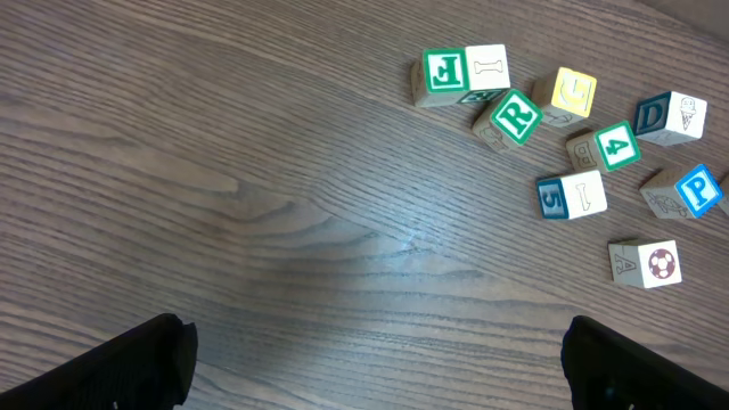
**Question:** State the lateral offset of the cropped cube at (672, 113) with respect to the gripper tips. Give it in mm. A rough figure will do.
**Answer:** 225 mm right.

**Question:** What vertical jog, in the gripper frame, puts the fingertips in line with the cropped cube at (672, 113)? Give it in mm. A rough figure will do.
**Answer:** 16 mm up.

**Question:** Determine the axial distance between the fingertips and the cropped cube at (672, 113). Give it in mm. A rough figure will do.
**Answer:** About 201 mm.

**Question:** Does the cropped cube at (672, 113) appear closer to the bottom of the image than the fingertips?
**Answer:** No.

